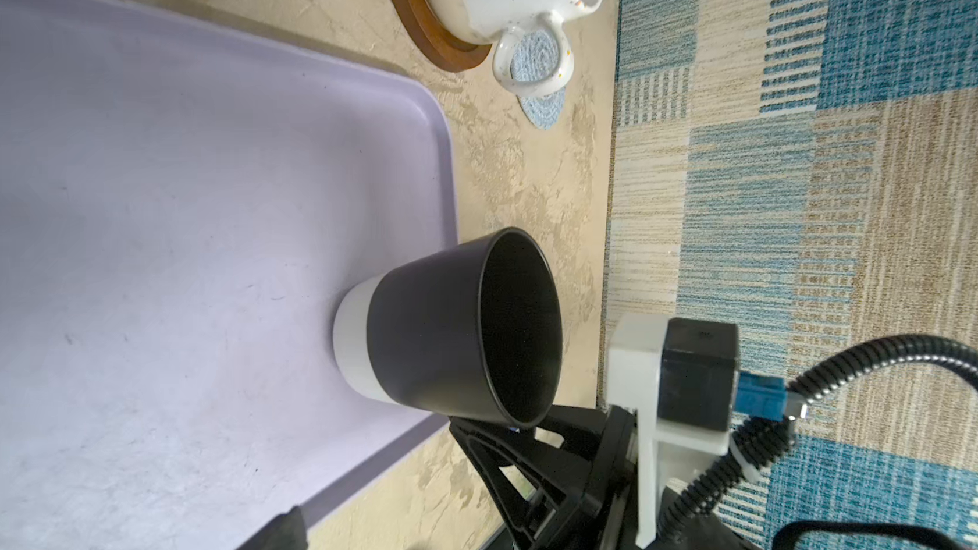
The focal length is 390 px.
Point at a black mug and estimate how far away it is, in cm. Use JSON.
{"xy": [445, 333], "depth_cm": 15.9}
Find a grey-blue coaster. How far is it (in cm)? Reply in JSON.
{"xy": [534, 57], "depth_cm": 36.6}
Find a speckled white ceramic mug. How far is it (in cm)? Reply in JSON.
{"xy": [488, 11], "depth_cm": 22.9}
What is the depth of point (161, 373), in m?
0.158
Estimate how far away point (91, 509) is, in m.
0.144
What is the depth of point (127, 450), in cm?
15.1
